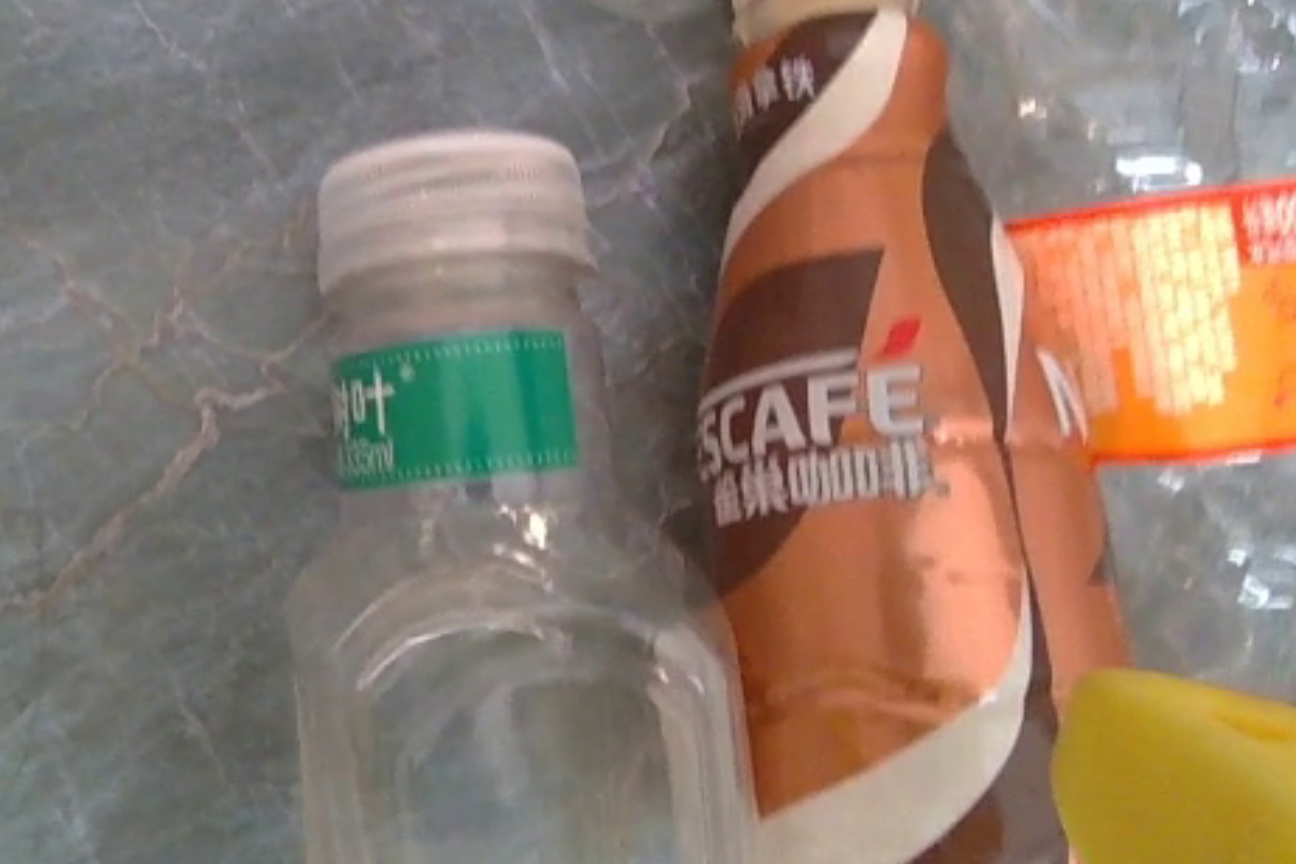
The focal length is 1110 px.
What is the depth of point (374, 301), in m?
0.15
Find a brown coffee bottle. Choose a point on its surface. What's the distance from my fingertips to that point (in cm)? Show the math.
Where the fingertips would meet: pixel (508, 719), depth ≈ 9.4 cm
Brown coffee bottle: pixel (873, 562), depth ≈ 14.5 cm
Forward = object depth − fingertip depth = 14.5 − 9.4 = 5.1 cm
Right of the fingertips ≈ 4.9 cm
Down from the fingertips ≈ -0.2 cm
Total distance = √(forward² + right² + down²) = √(5.1² + 4.9² + (-0.2)²) = 7.1 cm
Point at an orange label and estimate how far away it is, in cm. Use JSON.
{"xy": [1182, 340], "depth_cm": 16.8}
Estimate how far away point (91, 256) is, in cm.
18.3
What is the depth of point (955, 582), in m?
0.14
